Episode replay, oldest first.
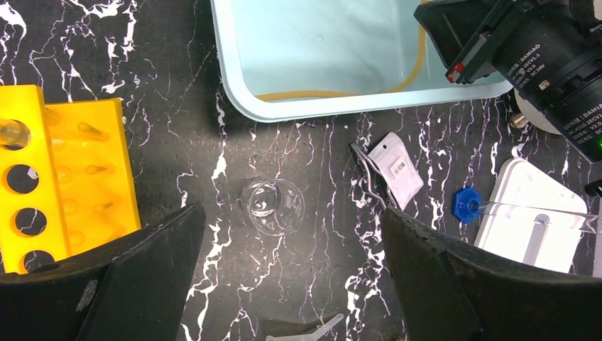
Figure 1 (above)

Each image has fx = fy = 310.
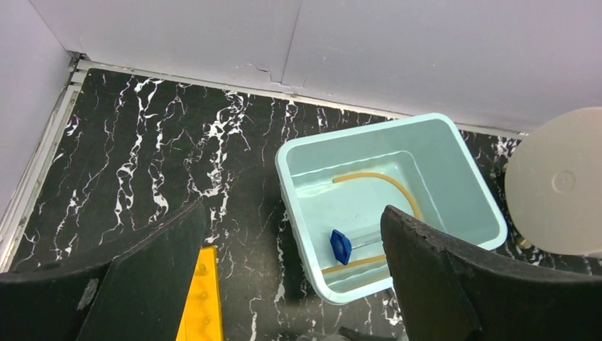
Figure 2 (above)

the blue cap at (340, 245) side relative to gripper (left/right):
Right
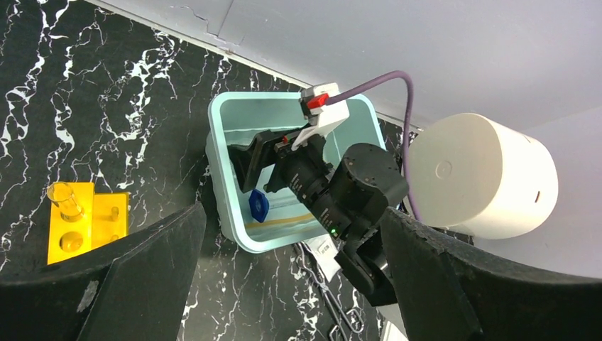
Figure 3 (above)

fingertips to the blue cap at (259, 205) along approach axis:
206 mm
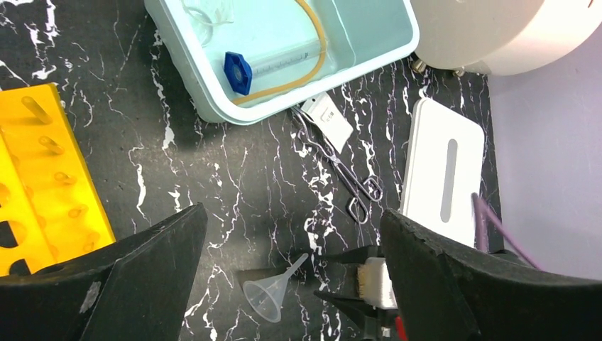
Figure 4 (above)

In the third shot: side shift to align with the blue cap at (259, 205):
Left: 59 mm
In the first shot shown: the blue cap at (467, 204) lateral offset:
Right: 264 mm
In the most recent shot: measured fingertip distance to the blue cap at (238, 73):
290 mm
